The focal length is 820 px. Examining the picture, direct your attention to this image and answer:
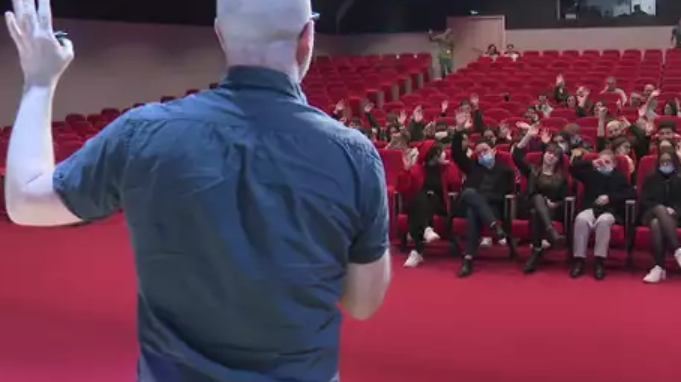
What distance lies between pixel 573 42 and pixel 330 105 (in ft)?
29.1

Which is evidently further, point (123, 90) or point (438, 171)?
point (123, 90)

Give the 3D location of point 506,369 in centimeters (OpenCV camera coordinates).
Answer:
(78, 84, 385)

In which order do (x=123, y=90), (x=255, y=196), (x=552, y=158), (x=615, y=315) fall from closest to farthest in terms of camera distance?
(x=255, y=196), (x=615, y=315), (x=552, y=158), (x=123, y=90)

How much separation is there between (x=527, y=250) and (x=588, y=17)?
525 inches

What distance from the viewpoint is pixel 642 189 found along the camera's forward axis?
569 cm

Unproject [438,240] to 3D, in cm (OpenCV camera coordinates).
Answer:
(79, 40, 652)

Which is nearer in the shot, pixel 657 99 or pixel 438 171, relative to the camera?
pixel 438 171

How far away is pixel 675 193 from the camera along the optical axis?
5.57m

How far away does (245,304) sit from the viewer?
1.06 m

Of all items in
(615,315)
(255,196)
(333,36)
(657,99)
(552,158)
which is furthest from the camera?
(333,36)

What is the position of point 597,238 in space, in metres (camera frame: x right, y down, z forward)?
(1.75, 0.33, 5.52)

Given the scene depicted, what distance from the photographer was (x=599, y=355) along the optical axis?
4017 mm

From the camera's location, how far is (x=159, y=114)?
1.10 metres

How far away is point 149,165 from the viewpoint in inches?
42.0

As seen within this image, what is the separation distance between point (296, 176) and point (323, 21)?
1727 cm

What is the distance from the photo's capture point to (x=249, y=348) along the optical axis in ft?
3.52

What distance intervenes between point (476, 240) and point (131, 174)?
490 cm

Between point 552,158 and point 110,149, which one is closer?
point 110,149

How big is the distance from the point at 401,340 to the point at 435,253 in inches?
81.4

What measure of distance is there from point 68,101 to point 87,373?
8573 millimetres

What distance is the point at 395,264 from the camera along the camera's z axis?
19.8ft

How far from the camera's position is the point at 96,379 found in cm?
385
